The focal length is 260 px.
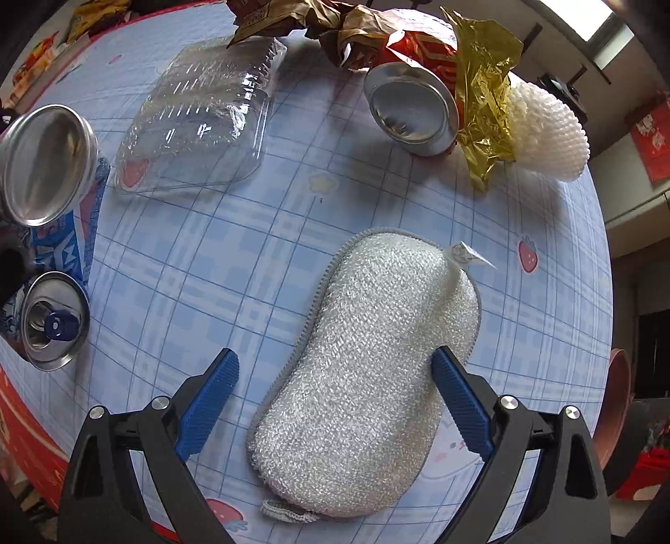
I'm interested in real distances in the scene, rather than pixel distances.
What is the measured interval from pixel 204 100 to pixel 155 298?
127 millimetres

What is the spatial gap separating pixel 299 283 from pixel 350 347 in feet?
0.136

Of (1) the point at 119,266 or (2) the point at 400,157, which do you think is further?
(2) the point at 400,157

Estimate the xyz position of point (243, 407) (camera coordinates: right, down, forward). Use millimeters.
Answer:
(-46, 66, 114)

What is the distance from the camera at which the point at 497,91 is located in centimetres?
12.9

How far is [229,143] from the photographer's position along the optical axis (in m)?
0.121

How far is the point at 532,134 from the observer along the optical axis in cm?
12.9

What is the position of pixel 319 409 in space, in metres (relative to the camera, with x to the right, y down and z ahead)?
(-0.006, 0.059, 0.105)

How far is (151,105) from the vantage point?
0.117m

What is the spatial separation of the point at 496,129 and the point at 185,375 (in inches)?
10.19

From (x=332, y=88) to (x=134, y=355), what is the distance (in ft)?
0.765

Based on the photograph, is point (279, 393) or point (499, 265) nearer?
point (279, 393)

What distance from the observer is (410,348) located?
0.389 ft

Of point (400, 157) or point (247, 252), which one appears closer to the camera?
point (247, 252)

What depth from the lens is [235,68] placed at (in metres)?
0.131

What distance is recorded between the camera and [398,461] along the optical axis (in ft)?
0.332

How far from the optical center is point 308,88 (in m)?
0.162

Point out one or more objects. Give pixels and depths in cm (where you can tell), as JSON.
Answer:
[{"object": "white net", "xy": [544, 129]}, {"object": "sponge", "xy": [368, 356], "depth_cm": 11.5}]
